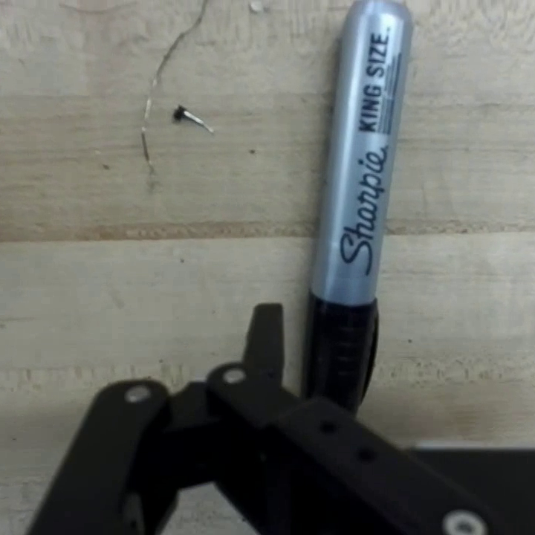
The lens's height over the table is 184 millimetres.
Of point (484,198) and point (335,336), point (335,336) is higher.
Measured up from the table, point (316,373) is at 18 millimetres.
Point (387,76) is 20 millimetres above the table.
